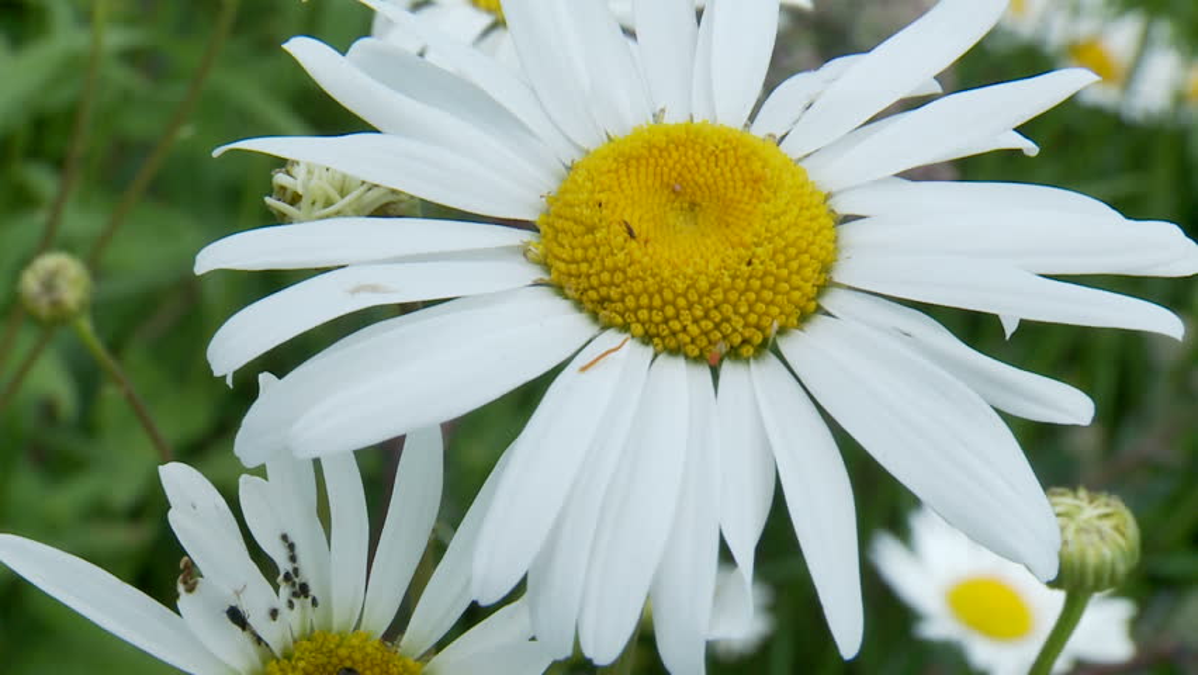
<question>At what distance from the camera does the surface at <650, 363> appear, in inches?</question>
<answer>5.2 in</answer>
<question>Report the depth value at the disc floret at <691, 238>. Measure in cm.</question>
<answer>13.8 cm</answer>
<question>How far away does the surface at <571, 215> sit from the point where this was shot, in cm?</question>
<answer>13.7 cm</answer>
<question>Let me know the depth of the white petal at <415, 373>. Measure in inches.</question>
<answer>4.9 in</answer>
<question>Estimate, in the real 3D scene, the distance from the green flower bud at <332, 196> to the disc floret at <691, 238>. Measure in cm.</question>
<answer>2.3 cm</answer>
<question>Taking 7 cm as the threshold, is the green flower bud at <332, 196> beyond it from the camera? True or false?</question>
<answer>True</answer>
